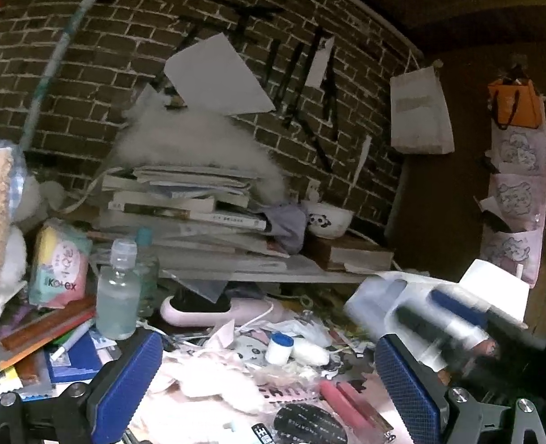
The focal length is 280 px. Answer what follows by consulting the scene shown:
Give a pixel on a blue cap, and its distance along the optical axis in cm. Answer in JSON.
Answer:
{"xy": [283, 339], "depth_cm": 30.2}

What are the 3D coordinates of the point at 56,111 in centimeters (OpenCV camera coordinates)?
(-53.4, -30.2, 49.5)

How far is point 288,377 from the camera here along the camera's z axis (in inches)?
9.92

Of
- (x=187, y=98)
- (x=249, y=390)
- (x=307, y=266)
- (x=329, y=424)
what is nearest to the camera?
(x=329, y=424)

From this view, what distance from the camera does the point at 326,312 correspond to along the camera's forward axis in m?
0.490

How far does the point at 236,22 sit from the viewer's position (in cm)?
64.0

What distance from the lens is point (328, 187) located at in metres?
0.851

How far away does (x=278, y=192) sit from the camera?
58.7 centimetres

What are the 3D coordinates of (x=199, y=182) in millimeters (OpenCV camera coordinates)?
(-112, -62, 408)

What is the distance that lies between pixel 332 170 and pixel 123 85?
0.651 metres

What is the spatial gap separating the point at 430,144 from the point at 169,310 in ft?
2.699

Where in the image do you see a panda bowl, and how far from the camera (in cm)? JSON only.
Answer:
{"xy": [328, 220], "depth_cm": 50.6}

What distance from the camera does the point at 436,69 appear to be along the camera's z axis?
81.8 cm

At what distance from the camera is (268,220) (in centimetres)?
46.2

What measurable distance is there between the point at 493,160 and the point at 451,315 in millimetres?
645

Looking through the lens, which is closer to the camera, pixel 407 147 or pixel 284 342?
pixel 284 342

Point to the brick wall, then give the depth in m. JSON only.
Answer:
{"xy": [140, 42], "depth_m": 0.551}

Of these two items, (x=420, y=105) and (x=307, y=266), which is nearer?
(x=307, y=266)

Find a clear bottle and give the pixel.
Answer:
[117, 294]

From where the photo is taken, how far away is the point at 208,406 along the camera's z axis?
0.197 m

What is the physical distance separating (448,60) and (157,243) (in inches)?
44.46

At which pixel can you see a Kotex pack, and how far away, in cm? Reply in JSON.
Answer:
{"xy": [59, 263], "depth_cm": 23.1}
